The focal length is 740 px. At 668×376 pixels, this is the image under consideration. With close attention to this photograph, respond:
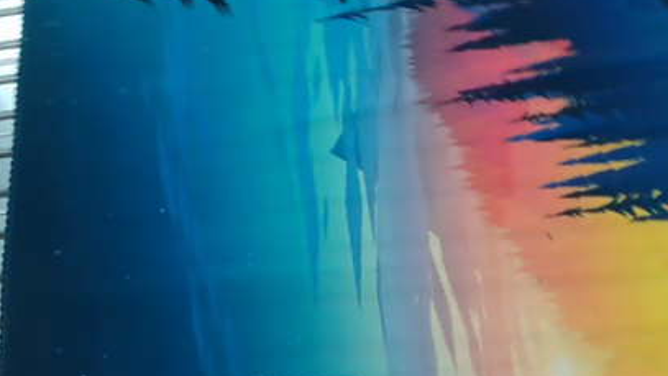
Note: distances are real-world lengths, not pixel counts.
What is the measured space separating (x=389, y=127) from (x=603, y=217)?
7.15 inches

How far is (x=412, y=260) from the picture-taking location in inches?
22.92

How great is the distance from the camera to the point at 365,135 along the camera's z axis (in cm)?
63.1

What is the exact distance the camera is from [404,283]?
1.889 feet

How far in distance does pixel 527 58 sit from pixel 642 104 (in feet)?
0.319

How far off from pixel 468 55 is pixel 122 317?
366 millimetres

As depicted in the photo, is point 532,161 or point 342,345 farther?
point 532,161

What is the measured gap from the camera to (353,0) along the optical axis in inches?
27.04

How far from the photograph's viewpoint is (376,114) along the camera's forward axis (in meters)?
0.637

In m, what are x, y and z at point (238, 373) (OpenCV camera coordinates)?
(-0.073, 0.143, 0.564)

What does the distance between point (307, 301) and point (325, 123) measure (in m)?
0.157

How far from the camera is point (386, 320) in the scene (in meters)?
0.566

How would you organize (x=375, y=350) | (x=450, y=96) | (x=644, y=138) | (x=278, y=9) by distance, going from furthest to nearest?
(x=278, y=9)
(x=450, y=96)
(x=644, y=138)
(x=375, y=350)

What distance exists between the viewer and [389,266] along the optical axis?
0.583 m

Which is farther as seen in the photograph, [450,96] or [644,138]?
[450,96]

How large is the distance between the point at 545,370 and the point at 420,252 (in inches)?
4.88

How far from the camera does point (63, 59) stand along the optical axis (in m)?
0.707

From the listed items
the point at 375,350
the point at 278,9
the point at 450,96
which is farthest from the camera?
the point at 278,9

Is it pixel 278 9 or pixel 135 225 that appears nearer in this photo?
pixel 135 225

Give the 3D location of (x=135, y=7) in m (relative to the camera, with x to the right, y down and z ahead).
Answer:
(-0.194, -0.176, 0.720)

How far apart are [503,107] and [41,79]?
16.85 inches

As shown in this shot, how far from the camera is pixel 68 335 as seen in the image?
59.6 centimetres

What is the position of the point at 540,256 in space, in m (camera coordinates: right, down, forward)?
(0.156, 0.052, 0.570)
